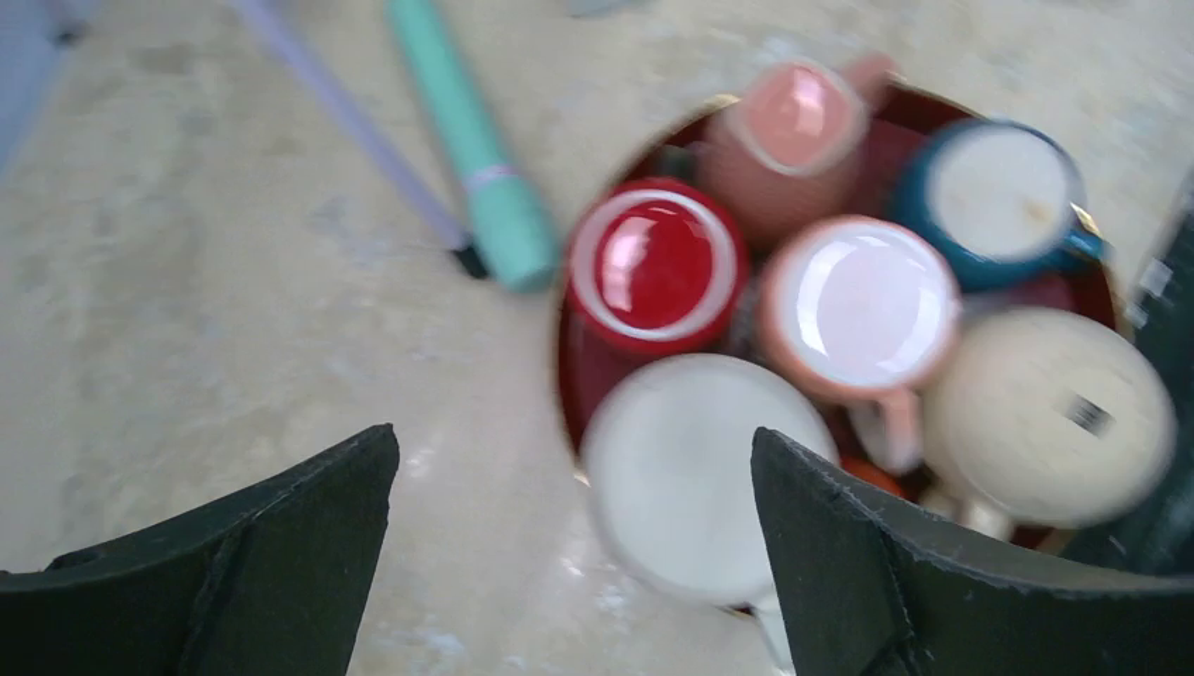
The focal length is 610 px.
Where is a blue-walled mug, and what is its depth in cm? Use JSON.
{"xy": [989, 197], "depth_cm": 28.1}
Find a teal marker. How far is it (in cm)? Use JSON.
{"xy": [516, 242], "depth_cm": 33.4}
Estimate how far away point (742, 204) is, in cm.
28.9
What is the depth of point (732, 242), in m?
0.272
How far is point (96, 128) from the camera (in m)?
0.424
